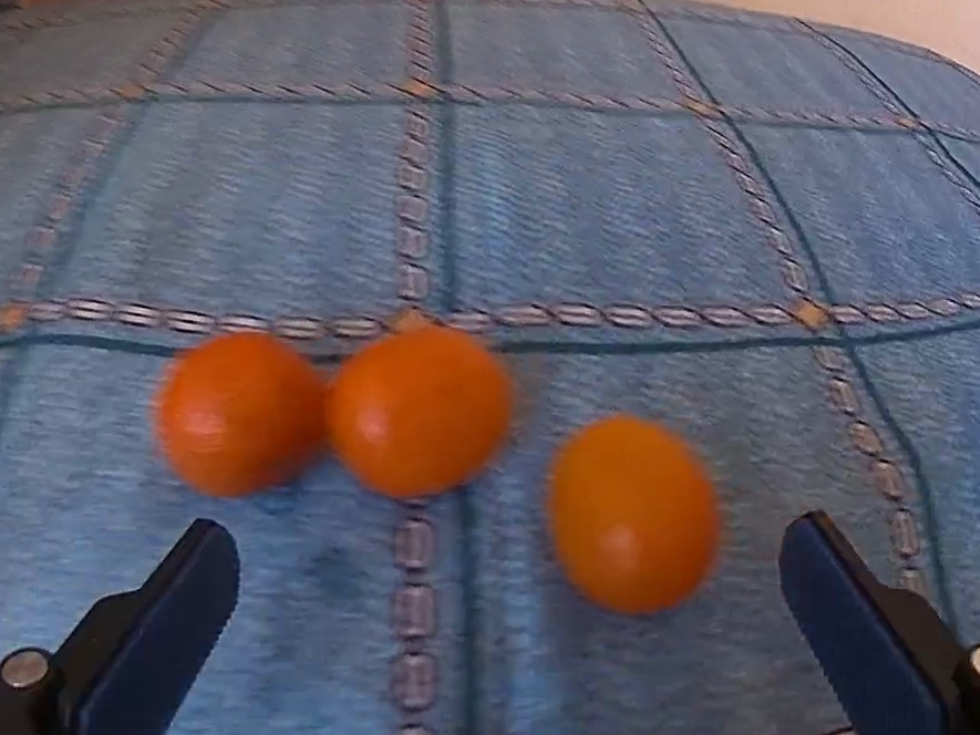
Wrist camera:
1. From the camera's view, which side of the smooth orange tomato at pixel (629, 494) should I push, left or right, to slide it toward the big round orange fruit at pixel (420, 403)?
Right
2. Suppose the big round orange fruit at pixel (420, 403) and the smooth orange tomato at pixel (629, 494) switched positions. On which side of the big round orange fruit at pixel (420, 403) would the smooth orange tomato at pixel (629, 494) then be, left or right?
Left
